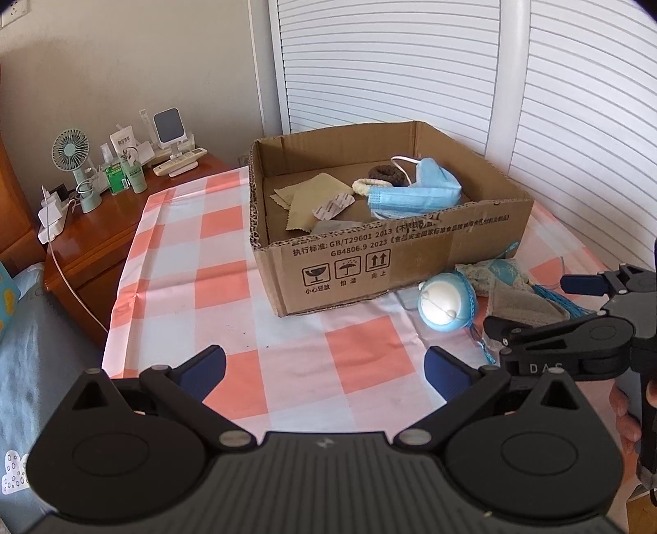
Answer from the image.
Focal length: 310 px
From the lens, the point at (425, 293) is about 0.219 meters away.
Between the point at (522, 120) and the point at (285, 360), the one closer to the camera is the point at (285, 360).
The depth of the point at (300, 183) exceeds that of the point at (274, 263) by 0.179 meters.
